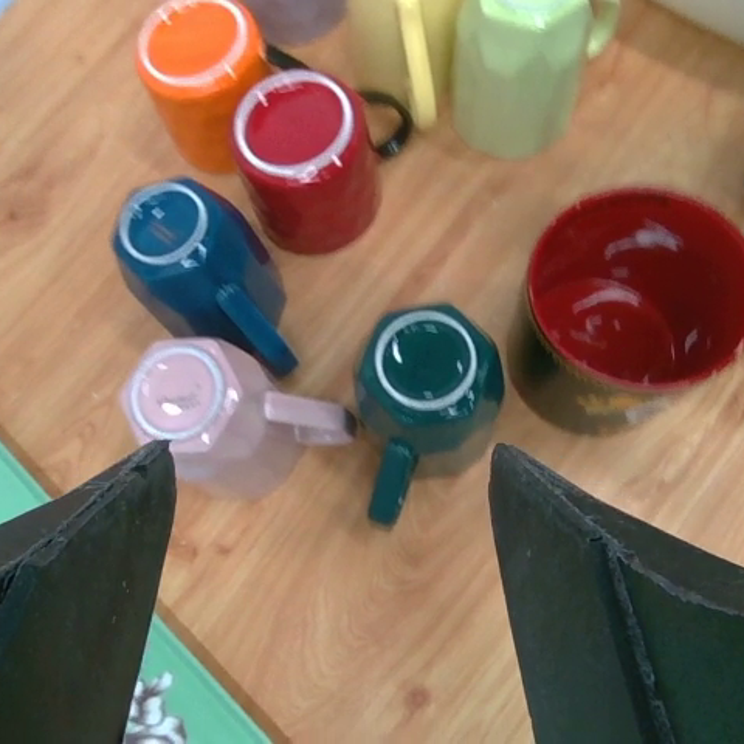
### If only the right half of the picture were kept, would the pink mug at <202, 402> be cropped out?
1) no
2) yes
2

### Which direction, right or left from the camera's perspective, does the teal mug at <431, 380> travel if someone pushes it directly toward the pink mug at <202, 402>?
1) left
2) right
1

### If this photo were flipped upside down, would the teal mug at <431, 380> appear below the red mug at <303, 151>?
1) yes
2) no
2

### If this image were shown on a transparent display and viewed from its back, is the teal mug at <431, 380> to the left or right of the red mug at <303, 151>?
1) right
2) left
2

